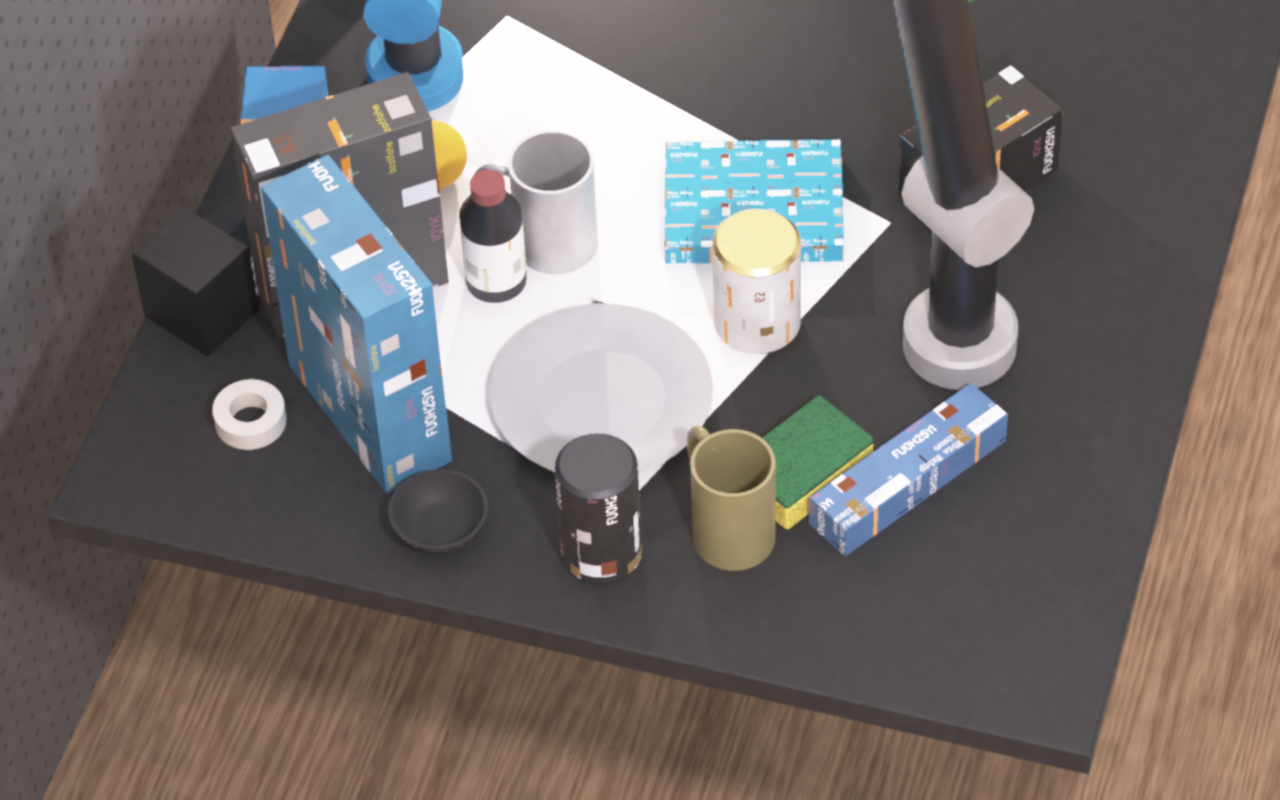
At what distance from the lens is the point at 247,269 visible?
326.5 cm

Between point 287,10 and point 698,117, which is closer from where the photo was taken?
point 698,117

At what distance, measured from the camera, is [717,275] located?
321.4 cm

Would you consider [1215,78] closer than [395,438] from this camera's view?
No

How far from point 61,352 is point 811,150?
29.02 inches

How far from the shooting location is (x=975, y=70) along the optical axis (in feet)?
9.682

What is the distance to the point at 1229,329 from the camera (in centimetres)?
411.4

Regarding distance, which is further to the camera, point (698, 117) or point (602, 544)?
point (698, 117)

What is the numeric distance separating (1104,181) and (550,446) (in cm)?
56.4

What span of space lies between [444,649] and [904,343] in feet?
2.687

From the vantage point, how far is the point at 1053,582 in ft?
10.208

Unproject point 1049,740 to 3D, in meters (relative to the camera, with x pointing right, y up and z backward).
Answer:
(0.321, -0.267, -3.017)

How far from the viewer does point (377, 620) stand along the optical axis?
3.910m

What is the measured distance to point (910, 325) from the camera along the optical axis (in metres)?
3.238

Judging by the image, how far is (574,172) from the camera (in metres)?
3.324

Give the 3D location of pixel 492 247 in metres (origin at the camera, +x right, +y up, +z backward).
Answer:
(-0.125, 0.129, -3.254)

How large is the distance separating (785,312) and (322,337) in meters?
0.393

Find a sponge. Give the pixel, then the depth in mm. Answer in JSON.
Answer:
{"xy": [812, 455], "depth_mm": 3156}

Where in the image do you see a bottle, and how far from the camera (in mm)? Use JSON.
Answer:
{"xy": [492, 240], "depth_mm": 3247}
